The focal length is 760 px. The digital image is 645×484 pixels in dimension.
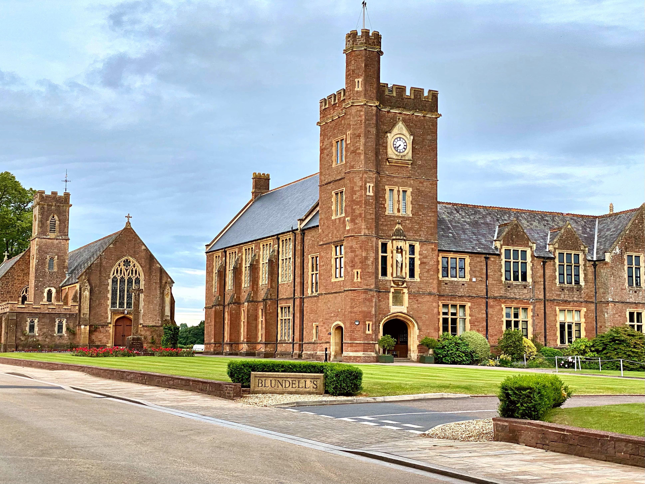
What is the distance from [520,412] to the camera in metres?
15.3

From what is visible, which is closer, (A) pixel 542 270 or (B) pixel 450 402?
(B) pixel 450 402

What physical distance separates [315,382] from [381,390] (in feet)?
7.46

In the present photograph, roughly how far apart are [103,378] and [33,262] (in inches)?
2082

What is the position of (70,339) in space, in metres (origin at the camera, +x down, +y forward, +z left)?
(9.37, 72.81, 24.14)

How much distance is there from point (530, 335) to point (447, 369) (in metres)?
17.7

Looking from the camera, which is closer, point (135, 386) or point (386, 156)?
point (135, 386)

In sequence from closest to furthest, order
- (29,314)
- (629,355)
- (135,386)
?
(135,386) < (629,355) < (29,314)

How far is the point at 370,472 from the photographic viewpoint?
38.8 ft

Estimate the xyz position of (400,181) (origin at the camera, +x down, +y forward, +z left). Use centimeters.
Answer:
(-402, 5028, -514)

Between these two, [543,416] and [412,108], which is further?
[412,108]

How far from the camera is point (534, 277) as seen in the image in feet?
178

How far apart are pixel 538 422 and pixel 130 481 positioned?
7.80 metres

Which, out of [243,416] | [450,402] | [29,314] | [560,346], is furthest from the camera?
[29,314]

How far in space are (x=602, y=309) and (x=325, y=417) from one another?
1646 inches

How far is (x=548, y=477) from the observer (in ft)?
37.0

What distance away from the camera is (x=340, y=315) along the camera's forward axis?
49094mm

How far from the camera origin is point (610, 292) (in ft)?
181

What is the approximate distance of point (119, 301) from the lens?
76688 mm

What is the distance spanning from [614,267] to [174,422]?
45224 millimetres

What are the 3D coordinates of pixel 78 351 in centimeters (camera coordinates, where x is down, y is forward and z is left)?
(820, 5675, 1821)

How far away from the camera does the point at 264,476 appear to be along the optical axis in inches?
436

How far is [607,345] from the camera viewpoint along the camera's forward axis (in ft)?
153
